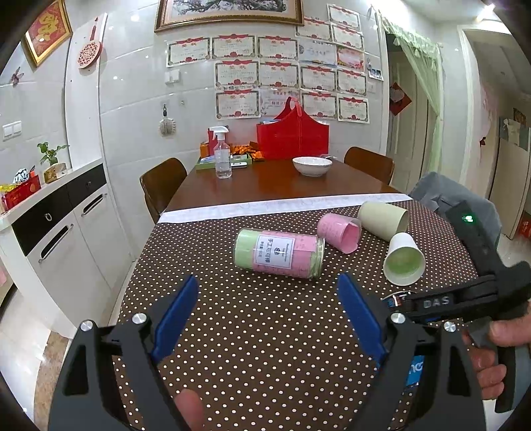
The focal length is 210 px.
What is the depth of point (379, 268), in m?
0.319
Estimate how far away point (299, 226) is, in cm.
45.5
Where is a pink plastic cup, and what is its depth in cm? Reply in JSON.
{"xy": [341, 231], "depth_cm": 33.9}
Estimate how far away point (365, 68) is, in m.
1.077
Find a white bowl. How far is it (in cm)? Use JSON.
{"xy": [310, 166], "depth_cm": 76.7}
